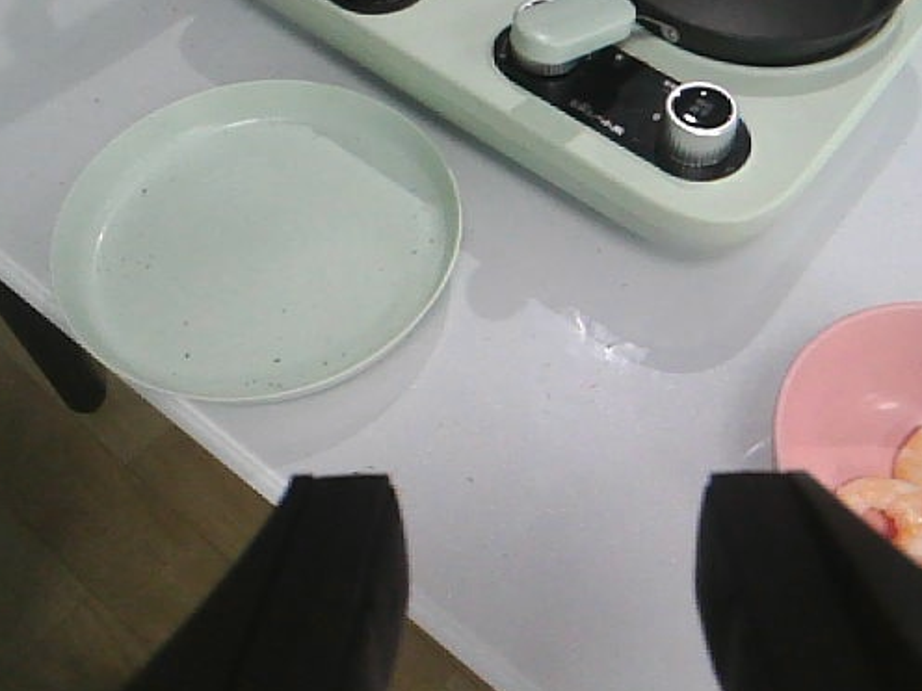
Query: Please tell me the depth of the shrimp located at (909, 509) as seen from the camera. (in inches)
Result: About 14.4 inches.
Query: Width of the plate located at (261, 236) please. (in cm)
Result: About 18.5 centimeters.
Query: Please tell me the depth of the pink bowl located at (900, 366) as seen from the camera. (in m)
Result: About 0.383 meters.
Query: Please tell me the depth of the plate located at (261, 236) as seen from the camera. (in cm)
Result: About 44.5 centimeters.
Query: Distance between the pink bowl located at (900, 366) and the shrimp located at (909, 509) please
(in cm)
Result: About 5.8 centimeters.
